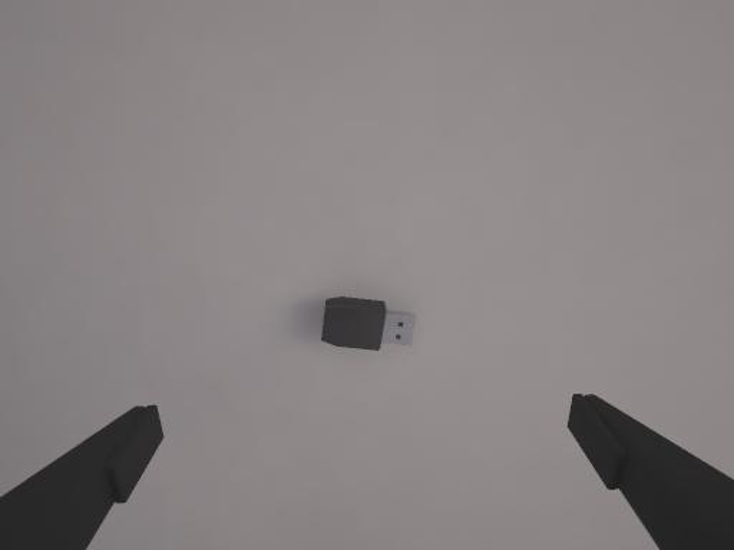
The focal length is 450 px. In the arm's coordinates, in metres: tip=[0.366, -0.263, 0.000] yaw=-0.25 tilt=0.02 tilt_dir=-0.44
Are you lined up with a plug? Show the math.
Plug: pixel (366, 324)
Spot straight below the gripper: (360, 318)
Error right in the picture ≈ 0.002 m
Error up in the picture ≈ -0.003 m
Picture right, in the arm's axes = (cos(yaw), sin(yaw)) = (cos(-0.25), sin(-0.25)) = (0.969, -0.247)
Picture up, in the arm's axes = (-sin(yaw), cos(yaw)) = (0.247, 0.969)
Move = error right × picture right + error up × picture up = 0.002 × (0.969, -0.247) + (-0.003) × (0.247, 0.969) = (0.001, -0.003) m
New position = tip + move = (0.366, -0.263) + (0.001, -0.003) = (0.367, -0.266) m
Distance to move = √(0.001² + (-0.003)²) = 0.003 m
Lined up (within 0.02 m)? 0.003 < 0.02, so yes
